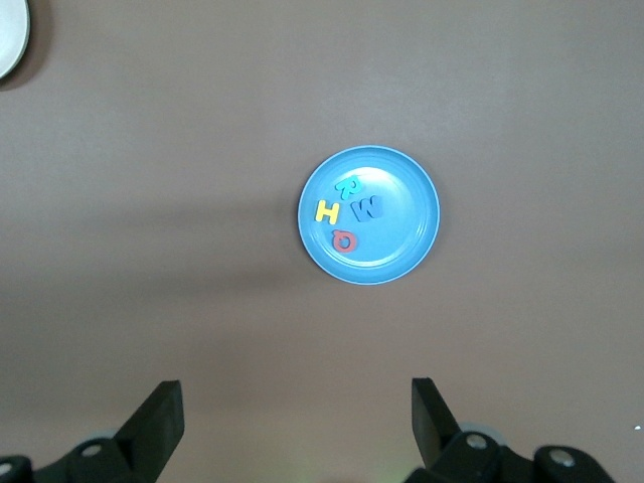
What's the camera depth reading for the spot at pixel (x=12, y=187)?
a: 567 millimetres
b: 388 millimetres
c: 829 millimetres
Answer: a
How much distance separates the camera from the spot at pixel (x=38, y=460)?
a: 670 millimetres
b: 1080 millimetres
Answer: a
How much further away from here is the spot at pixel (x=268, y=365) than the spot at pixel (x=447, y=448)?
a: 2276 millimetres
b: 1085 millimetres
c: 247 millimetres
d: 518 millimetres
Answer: d
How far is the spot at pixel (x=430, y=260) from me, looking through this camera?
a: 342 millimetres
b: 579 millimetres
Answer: b
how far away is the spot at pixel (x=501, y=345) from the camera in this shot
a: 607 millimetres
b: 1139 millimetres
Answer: a
